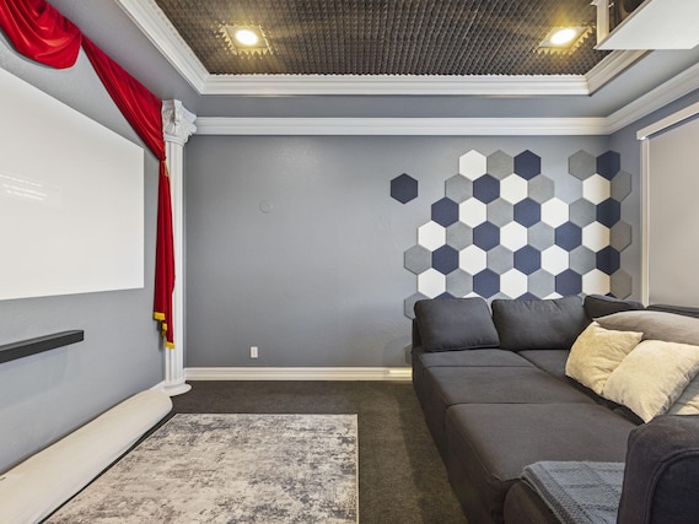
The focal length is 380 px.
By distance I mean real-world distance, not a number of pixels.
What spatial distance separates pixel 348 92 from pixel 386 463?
2735mm

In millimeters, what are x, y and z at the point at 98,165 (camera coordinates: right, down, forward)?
(-1641, -635, 2537)

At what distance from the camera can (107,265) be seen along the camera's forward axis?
2.62 m

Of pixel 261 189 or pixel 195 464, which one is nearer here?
pixel 195 464

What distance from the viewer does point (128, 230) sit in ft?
9.36

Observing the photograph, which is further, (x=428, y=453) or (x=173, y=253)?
(x=173, y=253)

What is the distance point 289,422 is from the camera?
2727 mm

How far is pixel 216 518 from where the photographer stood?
5.62 ft

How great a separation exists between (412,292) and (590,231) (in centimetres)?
188

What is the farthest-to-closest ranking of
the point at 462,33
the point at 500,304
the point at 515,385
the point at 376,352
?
the point at 376,352 > the point at 500,304 > the point at 462,33 > the point at 515,385

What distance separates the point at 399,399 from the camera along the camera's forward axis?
3.19 metres

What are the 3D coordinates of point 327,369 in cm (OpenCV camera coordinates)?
(-21, 106, 375)

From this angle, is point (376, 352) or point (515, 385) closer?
point (515, 385)

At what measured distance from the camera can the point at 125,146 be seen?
9.31 ft

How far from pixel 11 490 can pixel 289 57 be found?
2.95 meters

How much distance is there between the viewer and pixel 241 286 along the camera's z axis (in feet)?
12.5

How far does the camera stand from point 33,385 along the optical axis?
2.05m

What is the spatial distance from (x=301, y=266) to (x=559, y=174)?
8.94 ft

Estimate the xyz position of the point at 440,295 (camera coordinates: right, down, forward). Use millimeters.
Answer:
(902, 329, 3790)

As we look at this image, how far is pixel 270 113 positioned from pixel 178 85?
0.83m

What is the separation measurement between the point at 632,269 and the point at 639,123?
4.24 feet

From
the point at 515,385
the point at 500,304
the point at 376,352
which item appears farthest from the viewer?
the point at 376,352

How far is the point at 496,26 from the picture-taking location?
8.12 ft
